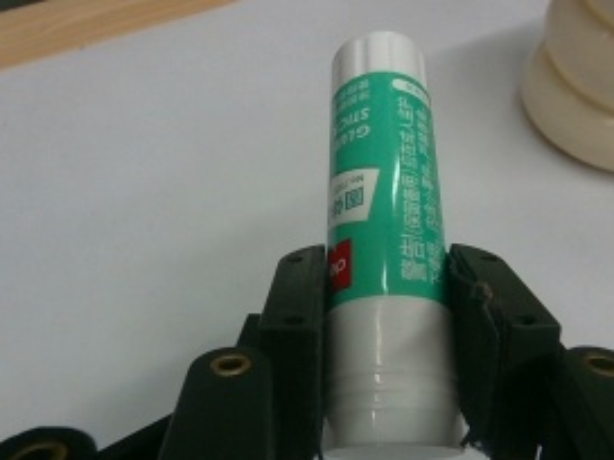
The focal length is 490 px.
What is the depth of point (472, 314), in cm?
7.6
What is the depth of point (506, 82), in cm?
28.3
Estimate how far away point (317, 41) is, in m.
0.30
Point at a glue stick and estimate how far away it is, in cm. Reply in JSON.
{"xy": [389, 377], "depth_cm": 7.5}
